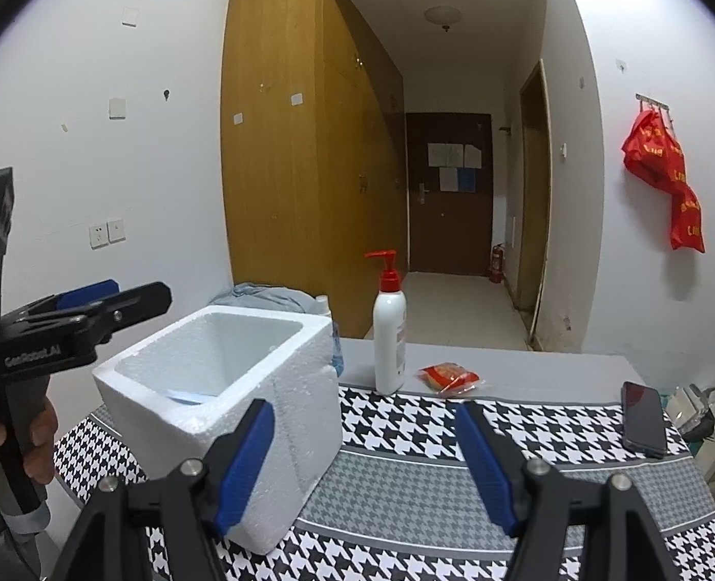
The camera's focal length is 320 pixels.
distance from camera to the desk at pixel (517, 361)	0.48 m.
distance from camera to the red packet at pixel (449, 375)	0.43 m.
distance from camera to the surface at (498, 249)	3.47 m.
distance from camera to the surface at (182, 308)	1.36 m.
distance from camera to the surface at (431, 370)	0.45 m.
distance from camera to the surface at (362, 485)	0.28 m.
